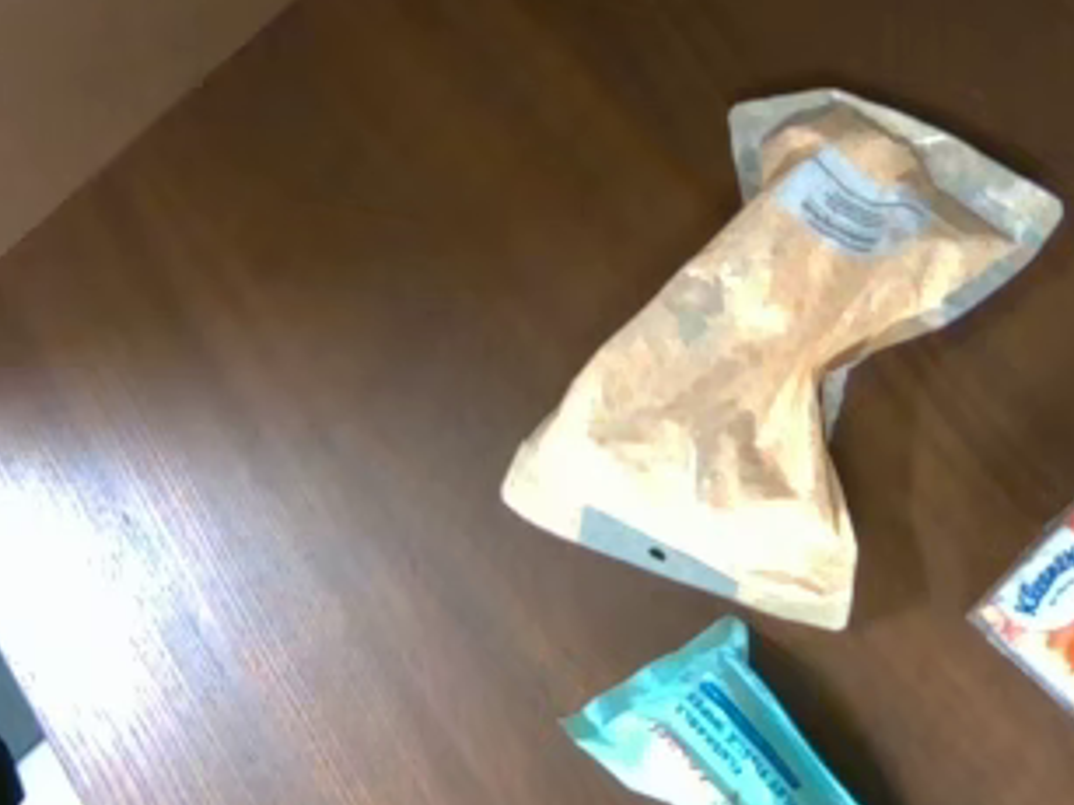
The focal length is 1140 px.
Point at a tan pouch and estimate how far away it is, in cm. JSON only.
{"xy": [669, 470], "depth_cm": 44.8}
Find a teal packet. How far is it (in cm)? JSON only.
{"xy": [694, 733], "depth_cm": 40.8}
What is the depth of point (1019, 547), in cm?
43.5
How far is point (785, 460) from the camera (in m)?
0.437
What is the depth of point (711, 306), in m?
0.460
